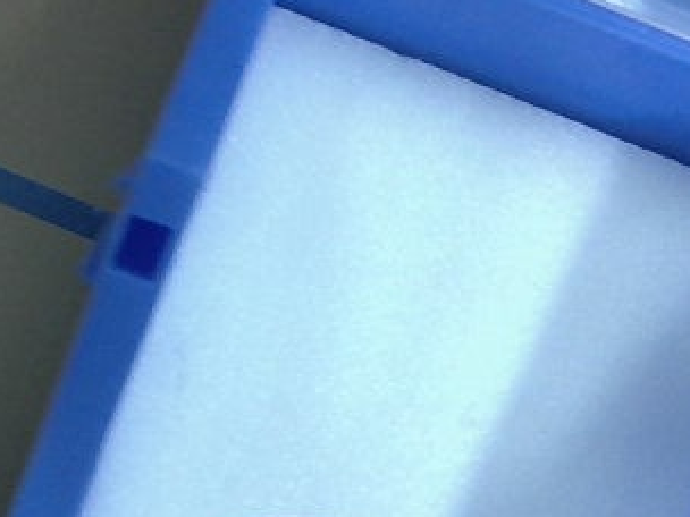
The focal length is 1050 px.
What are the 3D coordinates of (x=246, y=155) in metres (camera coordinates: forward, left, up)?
(0.326, 0.031, 0.032)

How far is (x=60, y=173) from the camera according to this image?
32.6 centimetres

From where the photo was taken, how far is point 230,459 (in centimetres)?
33.8

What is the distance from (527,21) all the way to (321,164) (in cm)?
7.9

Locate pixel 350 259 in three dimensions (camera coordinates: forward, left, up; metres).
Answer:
(0.335, -0.002, 0.000)

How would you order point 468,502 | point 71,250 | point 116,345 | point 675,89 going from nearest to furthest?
point 116,345 → point 675,89 → point 71,250 → point 468,502

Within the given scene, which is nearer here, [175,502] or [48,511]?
[48,511]

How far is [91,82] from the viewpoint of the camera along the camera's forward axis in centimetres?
32.3

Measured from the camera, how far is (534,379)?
349 mm

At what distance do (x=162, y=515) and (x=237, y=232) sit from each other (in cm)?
9.6

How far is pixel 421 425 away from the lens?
34.6 cm

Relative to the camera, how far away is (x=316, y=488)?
1.128 ft

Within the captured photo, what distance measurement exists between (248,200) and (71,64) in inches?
2.77

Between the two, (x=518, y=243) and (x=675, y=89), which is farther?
(x=518, y=243)

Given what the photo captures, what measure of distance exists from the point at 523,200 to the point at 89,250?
13.9 centimetres

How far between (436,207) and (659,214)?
7.1cm

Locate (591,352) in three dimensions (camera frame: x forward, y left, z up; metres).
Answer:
(0.350, -0.079, -0.030)

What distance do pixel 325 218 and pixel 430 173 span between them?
36 millimetres

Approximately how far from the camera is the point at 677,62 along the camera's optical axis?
0.926 feet

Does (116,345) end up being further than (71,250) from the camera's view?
No

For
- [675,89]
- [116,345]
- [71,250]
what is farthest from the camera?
[71,250]

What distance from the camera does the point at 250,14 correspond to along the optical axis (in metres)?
0.25

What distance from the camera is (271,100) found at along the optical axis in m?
0.33
